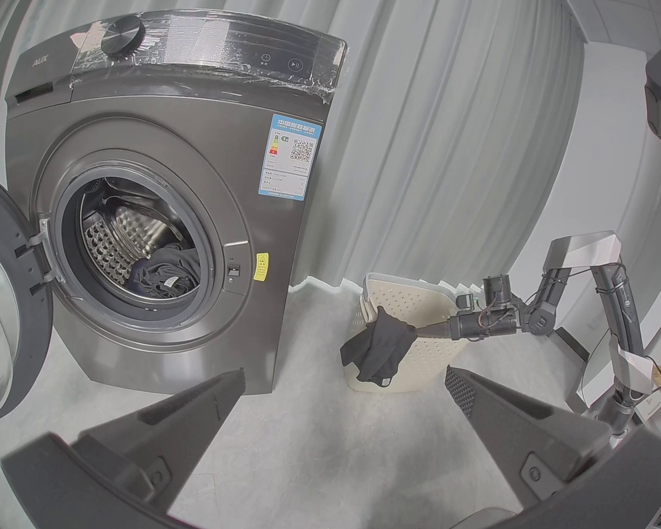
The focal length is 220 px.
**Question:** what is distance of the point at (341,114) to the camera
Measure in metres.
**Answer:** It's roughly 0.707 metres from the lens.

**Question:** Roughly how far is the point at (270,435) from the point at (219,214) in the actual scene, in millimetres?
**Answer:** Straight line: 588 millimetres.

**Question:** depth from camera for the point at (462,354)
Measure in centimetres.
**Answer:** 95.3 centimetres, roughly.

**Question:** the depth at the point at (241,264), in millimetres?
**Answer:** Roughly 347 millimetres.

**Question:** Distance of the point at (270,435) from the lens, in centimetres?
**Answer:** Close to 49.4 centimetres.

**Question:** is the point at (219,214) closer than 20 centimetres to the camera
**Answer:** Nope.

